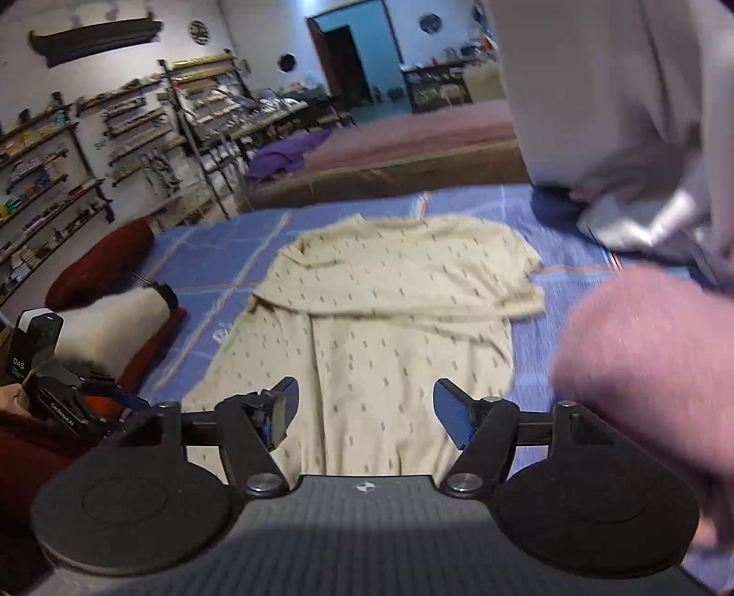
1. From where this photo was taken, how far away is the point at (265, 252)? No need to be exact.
64 centimetres.
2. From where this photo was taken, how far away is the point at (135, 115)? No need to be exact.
258 centimetres.
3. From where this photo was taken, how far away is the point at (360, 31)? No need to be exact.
373 centimetres.
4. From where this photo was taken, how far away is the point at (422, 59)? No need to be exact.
384 centimetres.
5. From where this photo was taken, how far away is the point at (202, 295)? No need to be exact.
59 centimetres.
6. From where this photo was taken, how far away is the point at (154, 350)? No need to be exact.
49 centimetres.
